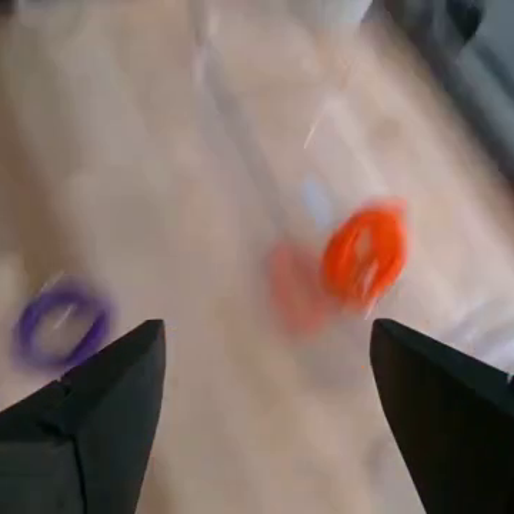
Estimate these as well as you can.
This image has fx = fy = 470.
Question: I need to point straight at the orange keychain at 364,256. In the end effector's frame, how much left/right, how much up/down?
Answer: Right 7.8 cm and down 5.1 cm.

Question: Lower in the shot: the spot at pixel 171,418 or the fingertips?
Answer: The spot at pixel 171,418.

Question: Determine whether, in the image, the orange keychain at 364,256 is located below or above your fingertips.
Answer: Above.

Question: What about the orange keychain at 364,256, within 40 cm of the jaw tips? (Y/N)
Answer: Y.

